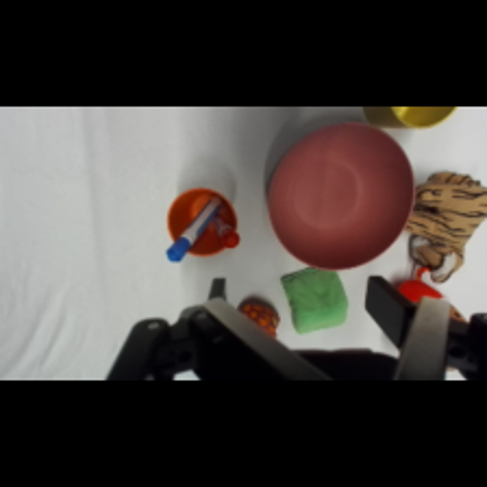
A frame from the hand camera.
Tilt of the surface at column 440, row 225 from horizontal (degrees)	30 degrees
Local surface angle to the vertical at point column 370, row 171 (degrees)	33 degrees
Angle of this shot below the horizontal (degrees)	75 degrees
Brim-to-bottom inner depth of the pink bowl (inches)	2.3 inches
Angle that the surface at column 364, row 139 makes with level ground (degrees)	69 degrees
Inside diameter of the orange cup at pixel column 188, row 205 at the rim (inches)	2.9 inches
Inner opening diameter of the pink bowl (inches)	6.2 inches
